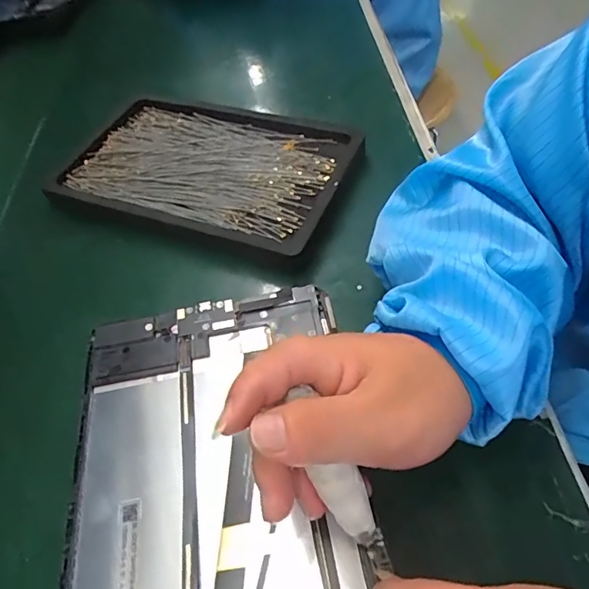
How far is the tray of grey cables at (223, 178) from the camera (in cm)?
41.5
